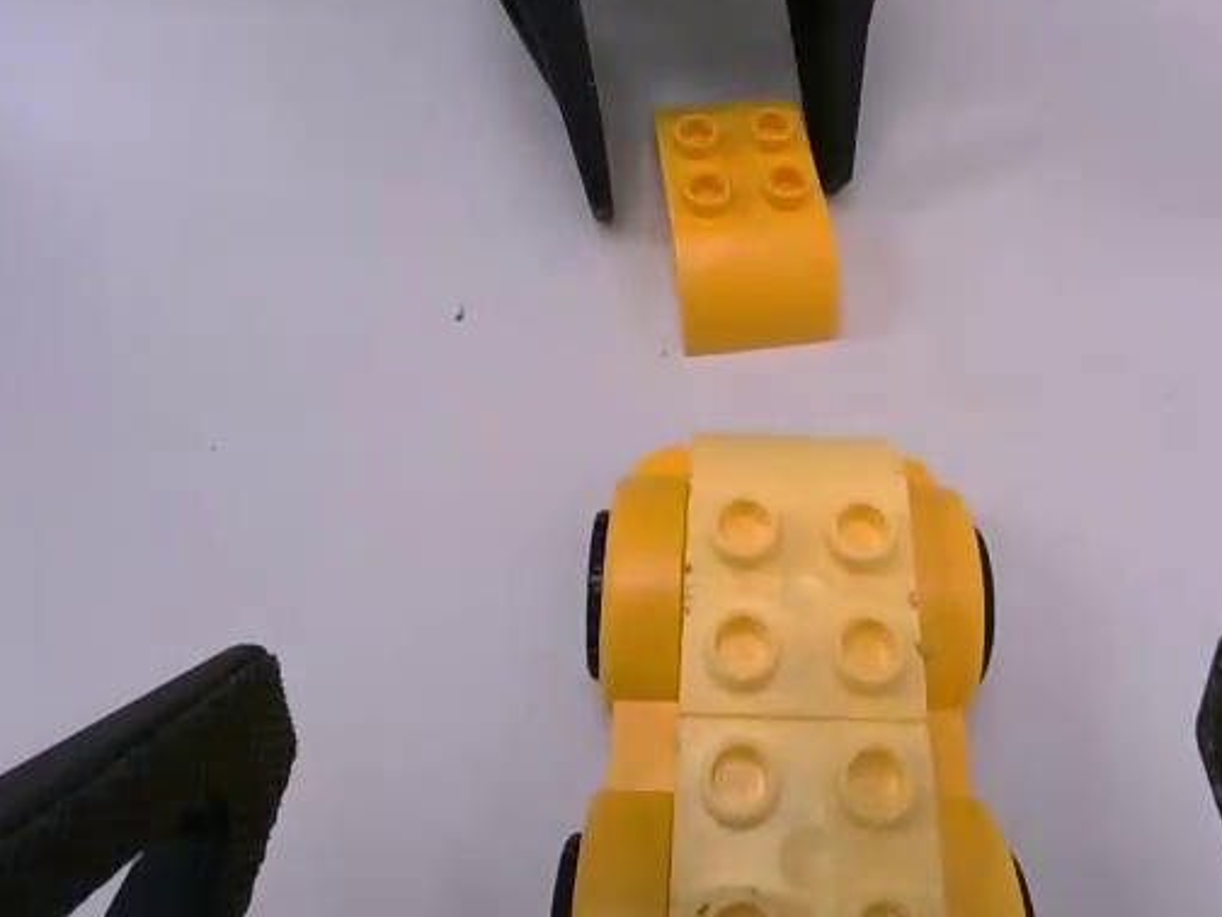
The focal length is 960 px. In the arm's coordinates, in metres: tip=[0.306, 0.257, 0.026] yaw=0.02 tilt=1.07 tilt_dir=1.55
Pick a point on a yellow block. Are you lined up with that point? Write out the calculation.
Yellow block: at (757, 263)
Where the gripper would land if lowered vertically: (730, 753)
Gap right in the picture ≈ 0.007 m
Gap up in the picture ≈ 0.095 m
Picture right, in the arm's axes = (cos(yaw), sin(yaw)) = (cos(0.02), sin(0.02)) = (1.000, 0.020)
Picture up, in the arm's axes = (-sin(yaw), cos(yaw)) = (-0.020, 1.000)
Move = gap right × picture right + gap up × picture up = 0.007 × (1.000, 0.020) + 0.095 × (-0.020, 1.000) = (0.005, 0.095) m
New position = tip + move = (0.306, 0.257) + (0.005, 0.095) = (0.311, 0.352) m
Length of the move = √(0.005² + 0.095²) = 0.095 m
Lined up (within 0.02 m)? 0.095 ≥ 0.02, so no
